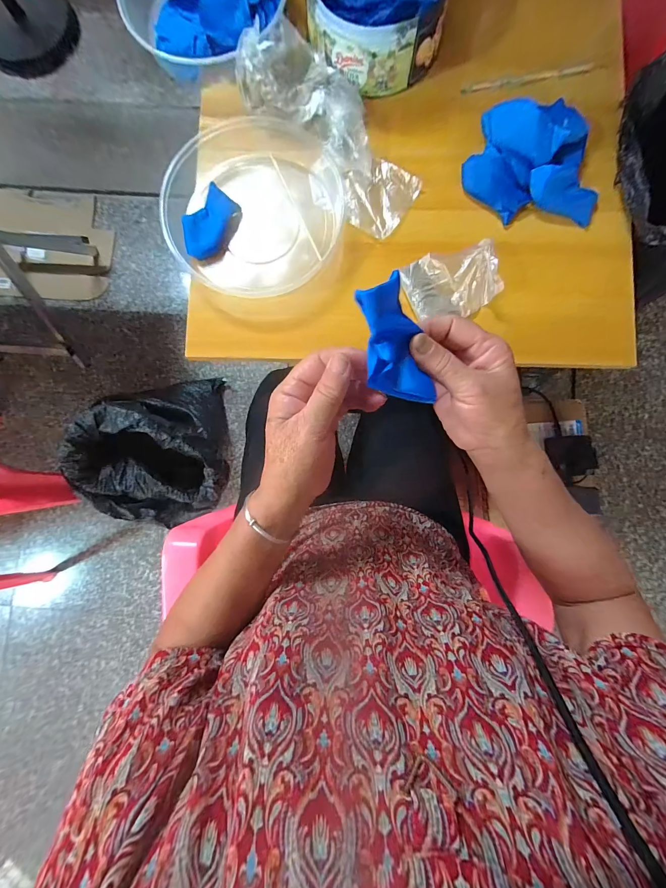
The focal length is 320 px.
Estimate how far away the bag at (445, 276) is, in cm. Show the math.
Opposite edges: (401, 288), (498, 264)
Real size ≈ 13.1 cm
Size in pixels = sqrt((498 - 401)^2 + (288 - 264)^2) = 100 px
Depth = focal length * real size / size in pixels = 320 * 13.1 / 100 = 41.9 cm
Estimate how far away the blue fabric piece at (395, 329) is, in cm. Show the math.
Opposite edges: (394, 270), (425, 404)
Real size ≈ 9.8 cm
Size in pixels = sqrt((425 - 394)^2 + (404 - 270)^2) = 138 px
Depth = focal length * real size / size in pixels = 320 * 9.8 / 138 = 22.7 cm
